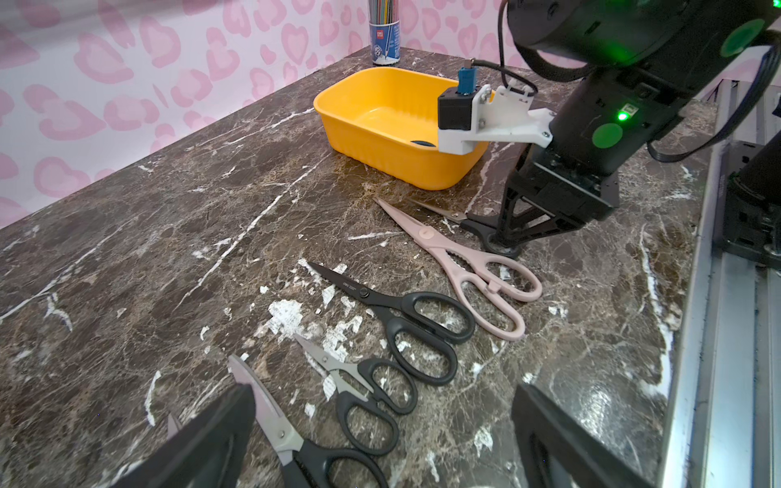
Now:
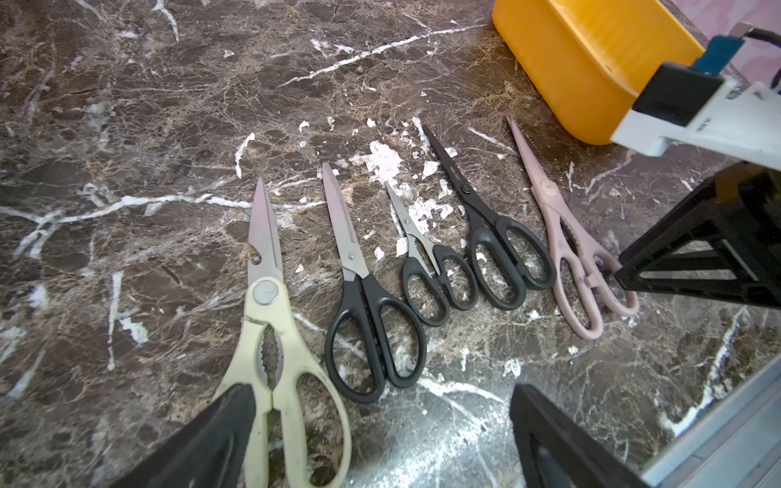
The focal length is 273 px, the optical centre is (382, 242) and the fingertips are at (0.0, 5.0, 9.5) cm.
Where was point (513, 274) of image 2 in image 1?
[438, 344]
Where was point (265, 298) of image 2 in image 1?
out of view
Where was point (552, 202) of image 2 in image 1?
[433, 242]
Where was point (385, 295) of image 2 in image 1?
[328, 454]
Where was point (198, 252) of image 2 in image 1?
out of view
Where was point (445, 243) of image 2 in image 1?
[367, 355]
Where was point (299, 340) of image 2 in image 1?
out of view
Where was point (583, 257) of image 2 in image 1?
[478, 270]
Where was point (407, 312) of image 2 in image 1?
[356, 457]
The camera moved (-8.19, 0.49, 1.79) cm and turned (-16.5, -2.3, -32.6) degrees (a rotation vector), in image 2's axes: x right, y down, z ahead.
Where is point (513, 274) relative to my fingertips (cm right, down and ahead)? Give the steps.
Match in image 1: (438, 344)
Lens distortion: small
With the camera's turn undone = (438, 344) rotated by (16.5, 2.3, 32.6) degrees = (406, 281)
Parallax in x = 406 - 513 = -107 px
Pixels from centre = 406 - 382 = 24 px
Depth = (focal length * move right - pixels from centre * move ahead) / parallax = (273 * (-8.19) - 24 * 1.79) / (-107) = (-2235.87 - 42.96) / (-107) = -2278.83 / (-107) = 21.3 cm
Right of the camera = (x - centre x) * depth / focal length = (513 - 382) * 21.3 / 273 = 10.2 cm
Down from the camera = (y - centre y) * depth / focal length = (274 - 242) * 21.3 / 273 = 2.5 cm
Offset = (right, down, depth) - fingertips = (10.2, 2.5, 21.3) - (0.0, 5.0, 9.5) = (10.2, -2.5, 11.8) cm
Between the fingers? no
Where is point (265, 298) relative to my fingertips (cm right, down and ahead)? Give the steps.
Match in image 1: out of view, so can't triangulate
Depth ~ 17.4 cm
Right of the camera ~ -7.4 cm
Down from the camera ~ 3.3 cm
Offset = (right, down, depth) - fingertips = (-7.4, 3.3, 17.4) - (0.0, 5.0, 9.5) = (-7.4, -1.7, 7.9) cm
Between the fingers? no
